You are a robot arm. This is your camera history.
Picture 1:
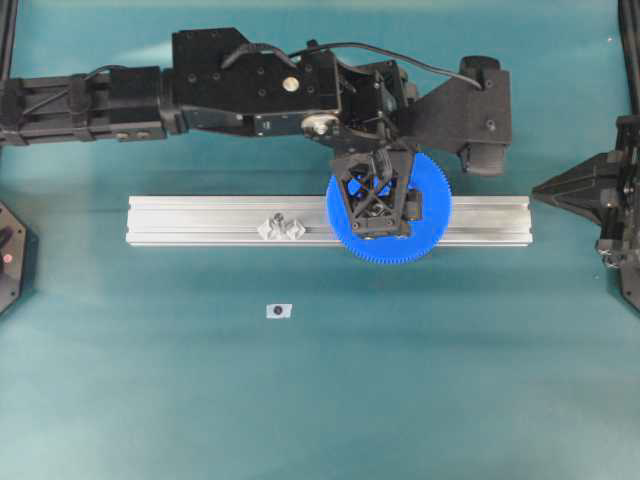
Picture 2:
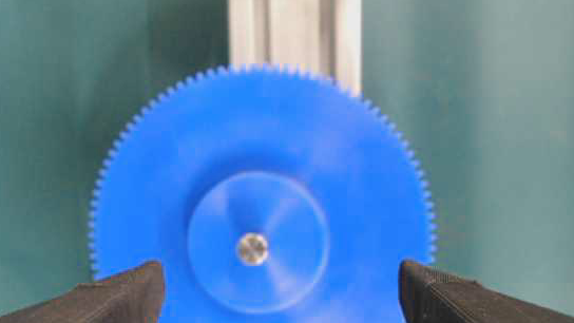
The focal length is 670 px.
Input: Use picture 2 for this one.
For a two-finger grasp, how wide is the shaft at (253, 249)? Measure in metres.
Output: About 0.01 m, judging by the image.
